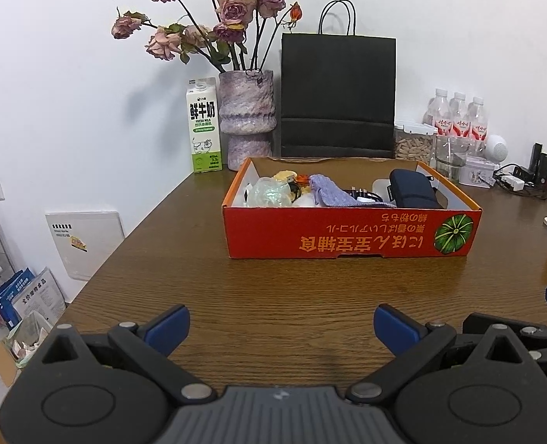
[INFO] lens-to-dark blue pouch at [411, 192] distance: 383 mm.
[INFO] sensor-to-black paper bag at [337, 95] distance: 594 mm.
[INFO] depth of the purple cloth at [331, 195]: 399 mm.
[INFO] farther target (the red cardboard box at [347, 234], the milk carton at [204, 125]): The milk carton.
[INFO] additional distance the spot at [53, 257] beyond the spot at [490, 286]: 804 mm.
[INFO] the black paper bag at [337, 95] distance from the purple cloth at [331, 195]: 319 mm.
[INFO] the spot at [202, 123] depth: 664 mm.
